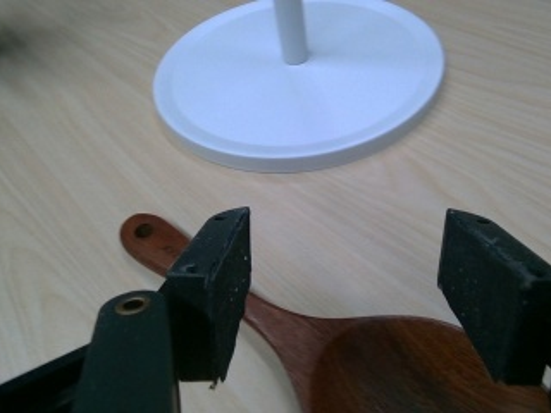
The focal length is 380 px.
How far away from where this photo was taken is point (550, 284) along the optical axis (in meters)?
0.063

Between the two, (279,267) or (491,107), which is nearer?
(279,267)

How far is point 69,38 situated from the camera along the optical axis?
1.220 feet

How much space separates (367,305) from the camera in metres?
0.167

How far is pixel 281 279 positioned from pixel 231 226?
3.86 inches

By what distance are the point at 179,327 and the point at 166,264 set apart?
11.9 cm

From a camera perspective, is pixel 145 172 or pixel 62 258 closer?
pixel 62 258

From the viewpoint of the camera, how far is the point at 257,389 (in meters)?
0.154

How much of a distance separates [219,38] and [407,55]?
0.151 m

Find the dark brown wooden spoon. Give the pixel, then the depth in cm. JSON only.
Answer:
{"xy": [350, 353], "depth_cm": 14.5}

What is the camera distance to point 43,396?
0.067 m

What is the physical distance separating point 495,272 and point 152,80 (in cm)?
29.6

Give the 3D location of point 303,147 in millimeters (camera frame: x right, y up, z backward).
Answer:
(17, 35, -220)

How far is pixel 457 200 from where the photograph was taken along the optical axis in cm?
19.3

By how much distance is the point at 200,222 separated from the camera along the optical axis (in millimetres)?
212

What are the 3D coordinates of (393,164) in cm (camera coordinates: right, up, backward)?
(7.0, 2.5, -21.5)

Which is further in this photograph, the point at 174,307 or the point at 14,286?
the point at 14,286

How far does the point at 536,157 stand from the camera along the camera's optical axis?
20.2cm
